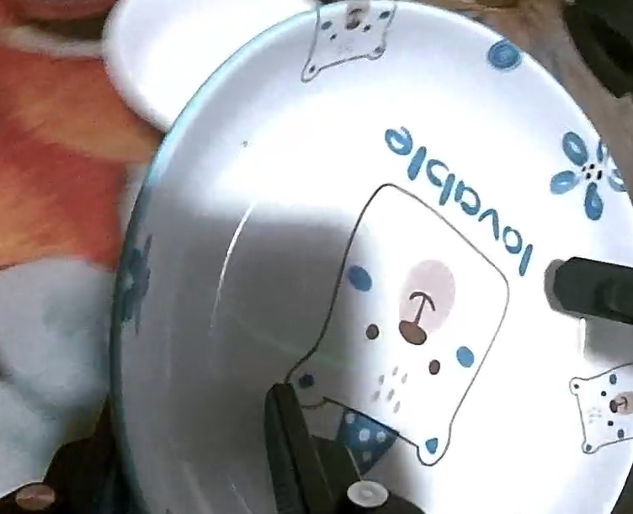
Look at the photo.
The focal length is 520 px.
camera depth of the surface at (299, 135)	13.2 centimeters
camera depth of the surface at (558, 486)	15.7 centimeters
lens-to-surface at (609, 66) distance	42.2 centimeters
